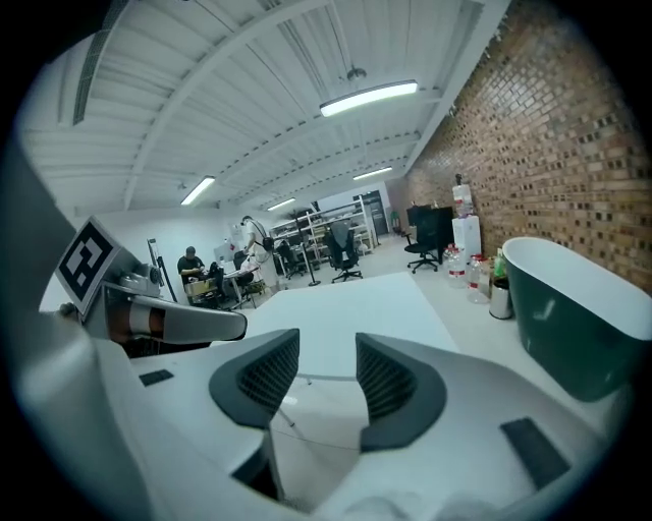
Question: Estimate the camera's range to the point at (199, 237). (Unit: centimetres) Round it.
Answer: Around 303 centimetres.

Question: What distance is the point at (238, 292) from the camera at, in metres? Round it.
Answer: Around 2.97 metres.

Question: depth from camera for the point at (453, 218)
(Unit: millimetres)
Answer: Around 2180 millimetres.

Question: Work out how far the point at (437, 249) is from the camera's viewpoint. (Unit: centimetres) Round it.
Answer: Around 227 centimetres.

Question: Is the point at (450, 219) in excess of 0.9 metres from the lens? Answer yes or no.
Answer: Yes.

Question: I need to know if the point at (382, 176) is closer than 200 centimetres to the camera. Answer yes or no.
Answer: No.

